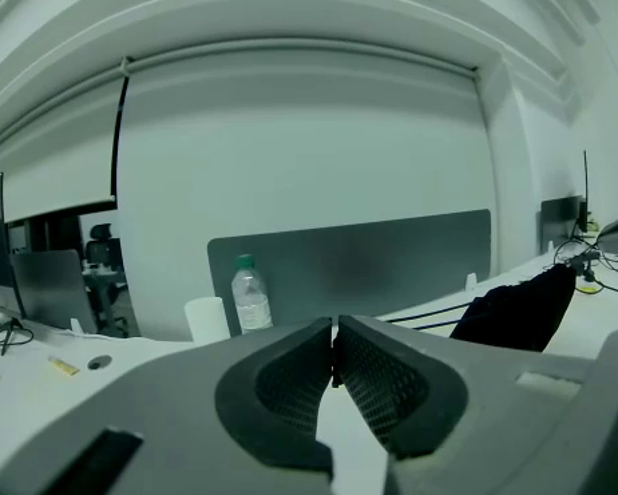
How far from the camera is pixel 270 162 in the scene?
66.5cm

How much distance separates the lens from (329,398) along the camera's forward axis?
301mm

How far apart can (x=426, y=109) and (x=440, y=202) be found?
1.425 feet

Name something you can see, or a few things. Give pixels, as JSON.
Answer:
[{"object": "bag", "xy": [519, 309]}]

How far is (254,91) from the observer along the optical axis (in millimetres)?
616

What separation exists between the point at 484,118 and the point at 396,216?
810 millimetres

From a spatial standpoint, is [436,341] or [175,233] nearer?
[436,341]

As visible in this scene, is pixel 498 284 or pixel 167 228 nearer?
pixel 498 284

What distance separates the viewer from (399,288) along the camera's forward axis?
49.3 cm

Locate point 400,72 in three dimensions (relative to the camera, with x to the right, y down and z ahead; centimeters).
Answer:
(39.1, -76.9, 63.5)

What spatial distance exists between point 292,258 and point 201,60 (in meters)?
0.87

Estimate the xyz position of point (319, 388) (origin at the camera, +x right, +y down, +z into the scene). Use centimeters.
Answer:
(0.4, 7.6, 10.1)

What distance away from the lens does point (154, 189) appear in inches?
25.50

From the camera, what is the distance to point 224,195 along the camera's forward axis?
671mm

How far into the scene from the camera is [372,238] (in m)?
0.46

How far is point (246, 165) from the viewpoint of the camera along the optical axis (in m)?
0.66

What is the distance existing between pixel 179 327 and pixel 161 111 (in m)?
0.83

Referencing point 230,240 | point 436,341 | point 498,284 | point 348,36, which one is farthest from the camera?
point 348,36
